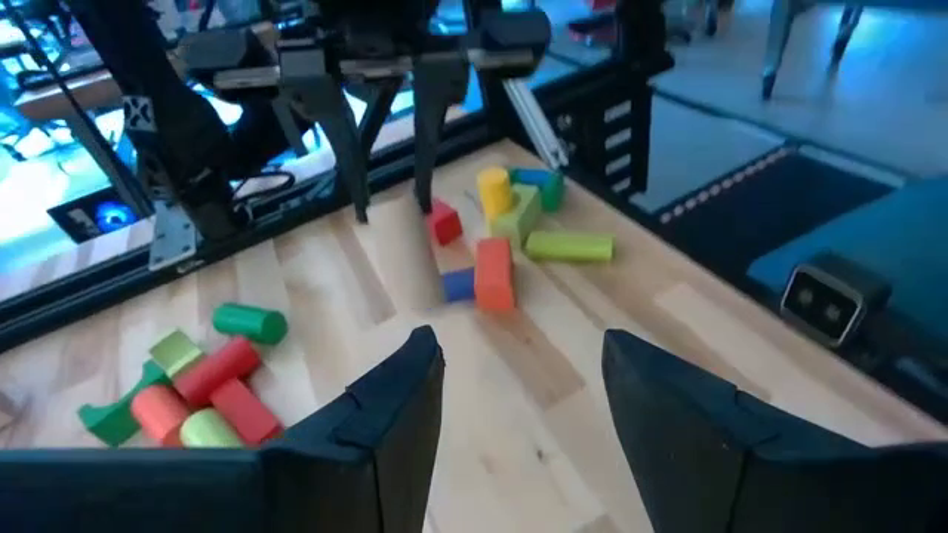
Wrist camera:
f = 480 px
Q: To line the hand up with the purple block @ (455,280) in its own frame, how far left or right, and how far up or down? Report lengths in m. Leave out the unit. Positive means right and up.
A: (-0.031, -0.092)
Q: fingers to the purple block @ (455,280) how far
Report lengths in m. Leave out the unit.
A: 0.304
